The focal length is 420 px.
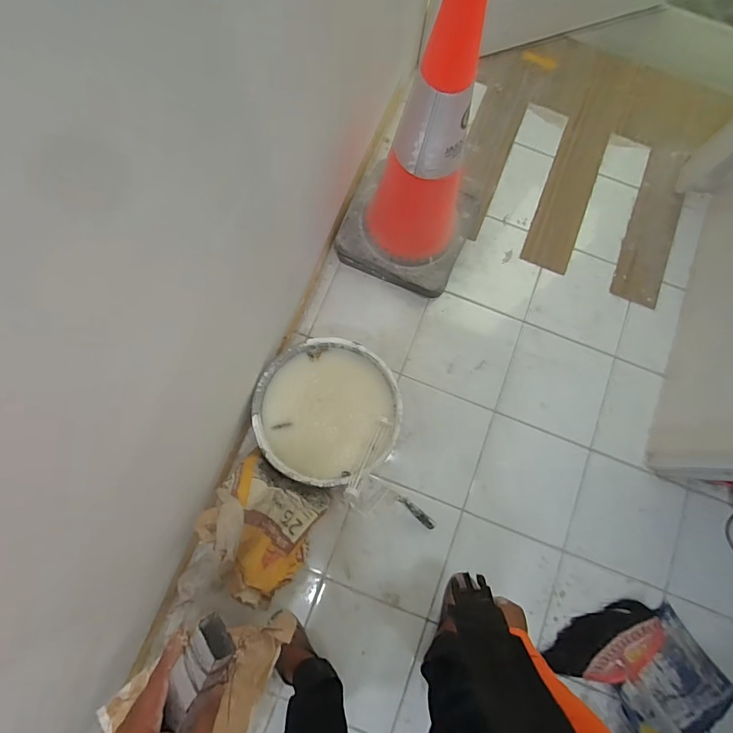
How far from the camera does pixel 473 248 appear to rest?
142.4cm

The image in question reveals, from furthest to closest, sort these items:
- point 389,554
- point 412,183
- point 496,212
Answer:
point 496,212, point 389,554, point 412,183

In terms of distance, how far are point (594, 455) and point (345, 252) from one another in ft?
3.19

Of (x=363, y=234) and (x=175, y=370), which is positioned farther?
(x=363, y=234)

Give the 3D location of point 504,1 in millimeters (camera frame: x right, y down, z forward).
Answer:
(697, -1850, 2134)

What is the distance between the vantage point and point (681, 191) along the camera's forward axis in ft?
5.24

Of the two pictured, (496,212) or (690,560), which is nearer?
(690,560)

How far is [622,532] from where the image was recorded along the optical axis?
1235 millimetres

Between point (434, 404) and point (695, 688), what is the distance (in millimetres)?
1007

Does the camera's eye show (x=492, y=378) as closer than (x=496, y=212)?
Yes

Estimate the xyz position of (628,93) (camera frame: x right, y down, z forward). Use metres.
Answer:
(1.029, -1.073, 1.658)

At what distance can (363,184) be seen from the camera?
142.2cm

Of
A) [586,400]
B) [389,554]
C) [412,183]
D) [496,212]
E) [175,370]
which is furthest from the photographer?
[496,212]

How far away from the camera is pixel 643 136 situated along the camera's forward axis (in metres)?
1.65

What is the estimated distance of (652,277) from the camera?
1.45 metres

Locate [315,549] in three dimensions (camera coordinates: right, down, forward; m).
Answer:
(-0.142, 0.507, 1.171)

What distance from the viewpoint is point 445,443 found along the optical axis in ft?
4.21

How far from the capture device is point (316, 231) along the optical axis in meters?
1.19

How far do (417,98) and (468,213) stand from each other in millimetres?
583

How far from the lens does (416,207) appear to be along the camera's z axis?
109.4 cm

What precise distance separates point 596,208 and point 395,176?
0.94 metres

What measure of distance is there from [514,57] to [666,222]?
0.86m

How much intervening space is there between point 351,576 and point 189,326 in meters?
0.86
